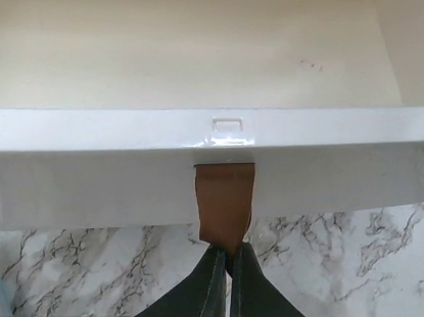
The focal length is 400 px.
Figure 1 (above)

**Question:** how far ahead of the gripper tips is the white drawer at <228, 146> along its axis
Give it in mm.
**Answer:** 8 mm

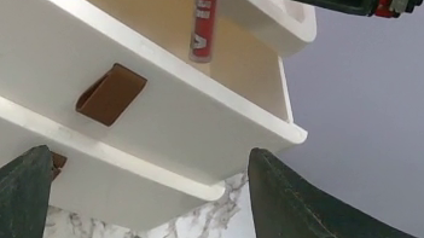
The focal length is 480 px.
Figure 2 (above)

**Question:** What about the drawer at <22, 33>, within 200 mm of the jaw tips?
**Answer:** yes

